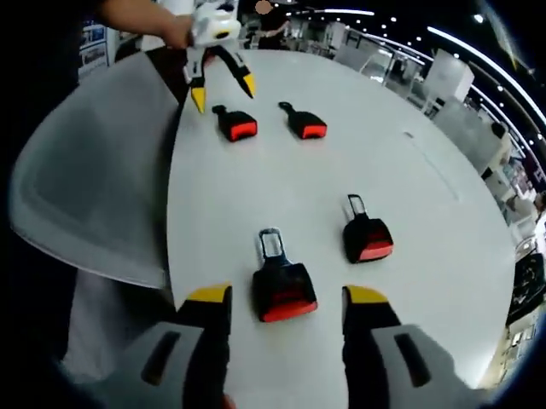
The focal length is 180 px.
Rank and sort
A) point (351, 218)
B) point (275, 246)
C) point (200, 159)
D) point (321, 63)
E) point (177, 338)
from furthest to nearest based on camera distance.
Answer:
point (321, 63), point (200, 159), point (351, 218), point (275, 246), point (177, 338)

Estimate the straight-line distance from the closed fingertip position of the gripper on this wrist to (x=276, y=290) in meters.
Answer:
0.01

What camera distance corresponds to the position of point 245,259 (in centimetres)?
16.7

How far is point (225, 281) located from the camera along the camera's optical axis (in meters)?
0.15

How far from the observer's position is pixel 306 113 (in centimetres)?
30.1

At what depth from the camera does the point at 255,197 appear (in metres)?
0.21

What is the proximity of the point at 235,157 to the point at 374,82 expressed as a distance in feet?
4.13

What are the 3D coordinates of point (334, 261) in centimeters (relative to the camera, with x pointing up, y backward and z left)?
(-5.6, -17.6, -5.8)

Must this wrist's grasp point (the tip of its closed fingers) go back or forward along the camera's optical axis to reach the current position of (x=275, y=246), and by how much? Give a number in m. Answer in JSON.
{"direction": "forward", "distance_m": 0.053}

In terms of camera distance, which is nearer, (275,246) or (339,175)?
(275,246)

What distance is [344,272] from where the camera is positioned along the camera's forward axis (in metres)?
0.17

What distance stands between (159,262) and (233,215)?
0.330 feet

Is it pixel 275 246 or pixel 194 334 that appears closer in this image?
pixel 194 334

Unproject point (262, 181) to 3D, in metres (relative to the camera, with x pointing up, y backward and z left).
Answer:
(0.034, -0.226, 0.021)

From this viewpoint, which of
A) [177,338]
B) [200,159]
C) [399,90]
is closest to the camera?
[177,338]

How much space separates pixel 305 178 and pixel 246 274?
145mm

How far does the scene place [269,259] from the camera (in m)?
0.16

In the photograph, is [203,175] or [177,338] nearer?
[177,338]

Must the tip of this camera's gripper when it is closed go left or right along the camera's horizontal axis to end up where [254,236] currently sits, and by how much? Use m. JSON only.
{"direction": "left", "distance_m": 0.029}

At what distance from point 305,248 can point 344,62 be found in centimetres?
189.4

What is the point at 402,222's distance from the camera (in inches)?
8.51

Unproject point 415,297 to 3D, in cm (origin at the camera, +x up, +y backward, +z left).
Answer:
(-11.2, -15.4, -17.0)

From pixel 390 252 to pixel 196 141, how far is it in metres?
0.32

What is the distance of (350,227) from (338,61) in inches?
76.35

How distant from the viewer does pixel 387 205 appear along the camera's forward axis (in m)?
0.23

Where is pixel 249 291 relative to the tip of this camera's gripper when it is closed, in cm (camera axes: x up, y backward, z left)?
(-1.5, -2.4, 3.1)

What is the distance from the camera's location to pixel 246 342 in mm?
122
